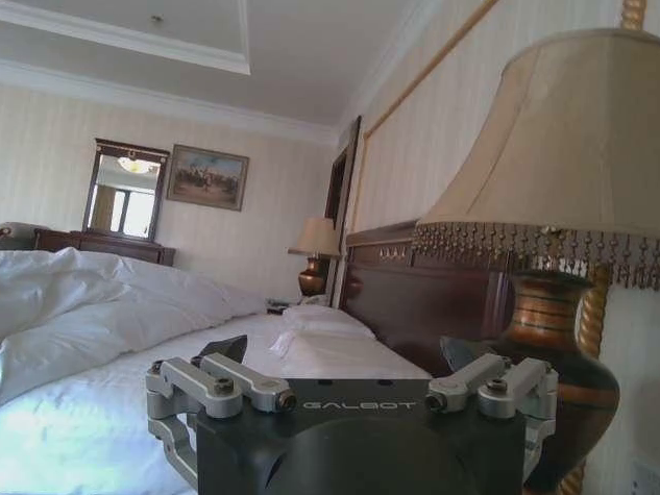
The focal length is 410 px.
**Any idea how far point (121,99) is from point (229,236)? [m] Digits only.**
1.82

**Tell me how much more distant point (229,236) is than point (282,24). [m] Digits only.**
1.69

**In this image, which is closer: point (172,36) or point (365,252)?**
point (365,252)

